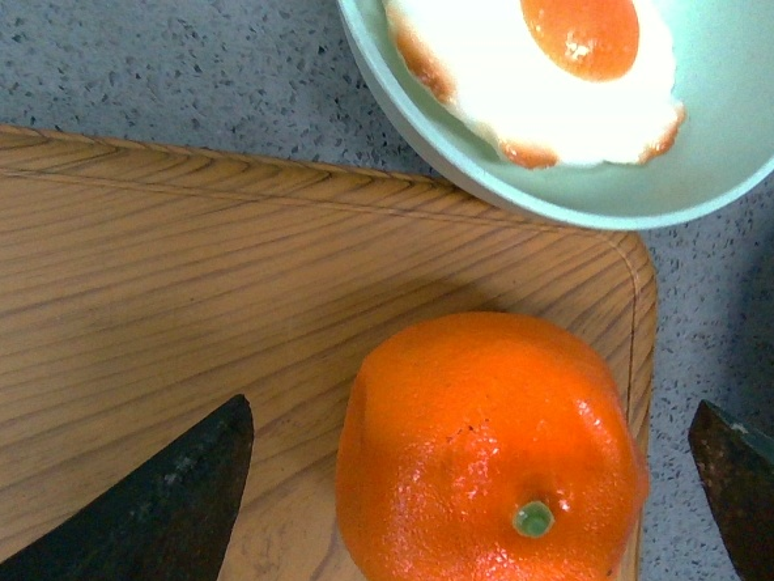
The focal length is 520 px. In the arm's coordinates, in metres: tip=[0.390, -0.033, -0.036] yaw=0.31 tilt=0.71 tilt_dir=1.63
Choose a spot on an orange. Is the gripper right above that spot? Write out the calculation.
Orange: at (492, 471)
Going straight down, the gripper lands at: (470, 416)
Gap right in the image ≈ 0.003 m
Gap up in the image ≈ -0.009 m
Image right, in the arm's axes = (cos(yaw), sin(yaw)) = (cos(0.31), sin(0.31)) = (0.952, 0.305)
Image up, in the arm's axes = (-sin(yaw), cos(yaw)) = (-0.305, 0.952)
Move = gap right × image right + gap up × image up = 0.003 × (0.952, 0.305) + (-0.009) × (-0.305, 0.952) = (0.006, -0.008) m
New position = tip + move = (0.390, -0.033) + (0.006, -0.008) = (0.396, -0.041) m
Length of the move = √(0.006² + (-0.008)²) = 0.010 m
Lined up (within 0.02 m)? 0.010 < 0.02, so yes
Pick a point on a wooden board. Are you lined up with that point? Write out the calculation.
Wooden board: at (175, 280)
Going straight down, the gripper lands at: (470, 416)
Gap right in the image ≈ -0.066 m
Gap up in the image ≈ 0.033 m
Image right, in the arm's axes = (cos(yaw), sin(yaw)) = (cos(0.31), sin(0.31)) = (0.952, 0.305)
Image up, in the arm's axes = (-sin(yaw), cos(yaw)) = (-0.305, 0.952)
Move = gap right × image right + gap up × image up = -0.066 × (0.952, 0.305) + 0.033 × (-0.305, 0.952) = (-0.073, 0.011) m
New position = tip + move = (0.390, -0.033) + (-0.073, 0.011) = (0.317, -0.022) m
Length of the move = √((-0.073)² + 0.011²) = 0.074 m
Lined up (within 0.02 m)? 0.074 ≥ 0.02, so no
